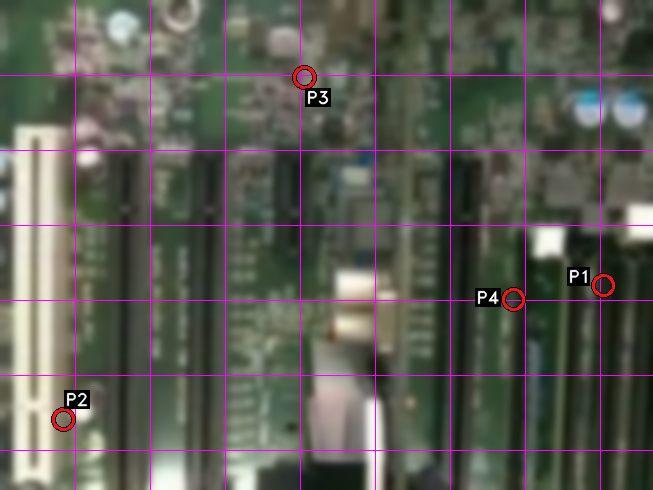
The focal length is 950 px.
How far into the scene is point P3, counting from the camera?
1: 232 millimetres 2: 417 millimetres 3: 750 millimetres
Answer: 1
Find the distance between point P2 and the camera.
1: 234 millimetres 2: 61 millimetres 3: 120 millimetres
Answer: 1
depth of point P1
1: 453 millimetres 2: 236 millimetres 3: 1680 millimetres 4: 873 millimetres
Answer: 2
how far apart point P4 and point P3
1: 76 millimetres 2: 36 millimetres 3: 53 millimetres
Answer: 1
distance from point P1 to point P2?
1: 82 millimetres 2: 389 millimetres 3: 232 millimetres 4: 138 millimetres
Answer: 4
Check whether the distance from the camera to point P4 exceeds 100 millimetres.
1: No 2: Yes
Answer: 2
